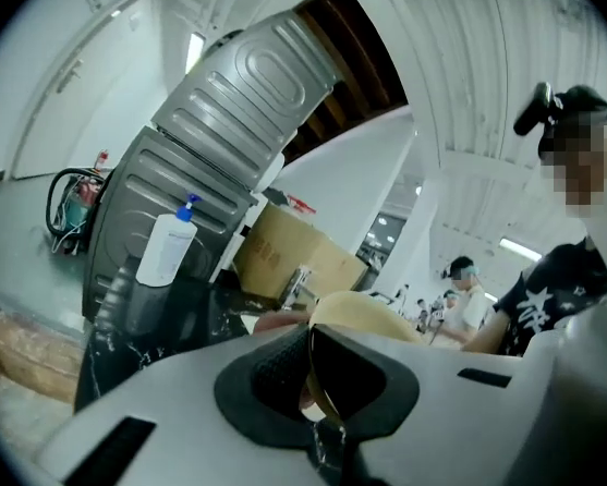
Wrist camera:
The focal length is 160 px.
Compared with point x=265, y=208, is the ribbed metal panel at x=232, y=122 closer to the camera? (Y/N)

Y

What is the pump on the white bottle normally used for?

Dispensing liquid, such as soap or lotion

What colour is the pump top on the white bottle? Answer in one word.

Blue

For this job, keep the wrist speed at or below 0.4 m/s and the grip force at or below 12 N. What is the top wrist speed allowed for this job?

The top wrist speed allowed is 0.4 m/s.

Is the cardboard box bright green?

No, it's brown.

